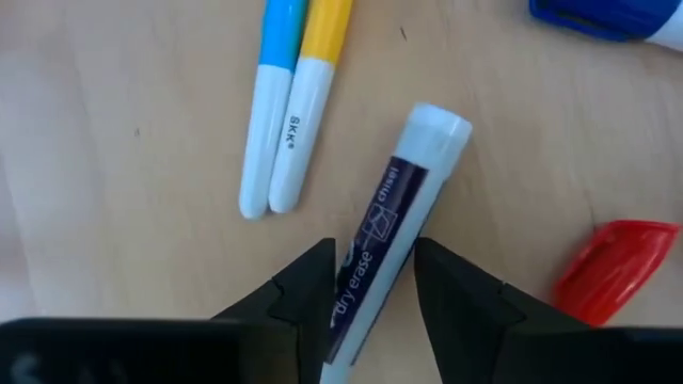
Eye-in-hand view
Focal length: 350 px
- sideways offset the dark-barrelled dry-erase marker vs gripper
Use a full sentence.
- The lateral offset of the dark-barrelled dry-erase marker from the gripper fingertips is 0.1 inches to the right.
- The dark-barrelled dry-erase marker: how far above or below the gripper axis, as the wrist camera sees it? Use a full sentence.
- The vertical component of the dark-barrelled dry-erase marker's offset from the gripper axis, in the wrist image, is 0.5 inches up.
